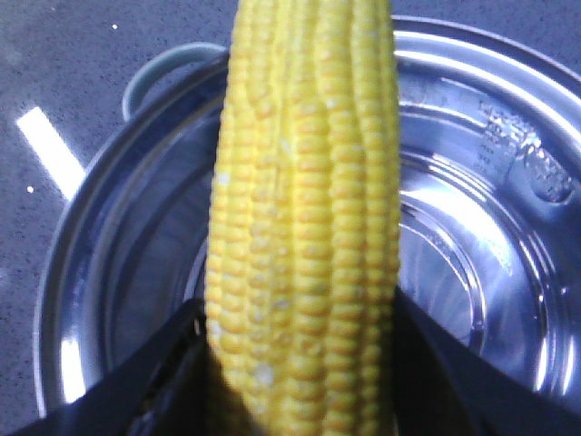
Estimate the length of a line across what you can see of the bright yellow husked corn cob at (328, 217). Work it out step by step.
True size ≈ 4.4 cm
Edges: (210, 216), (397, 218)
Apparent size = √((397 - 210)² + (218 - 216)²) = 187 px
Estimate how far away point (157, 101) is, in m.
0.211
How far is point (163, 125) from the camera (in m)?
0.212
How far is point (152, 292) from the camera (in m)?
0.211
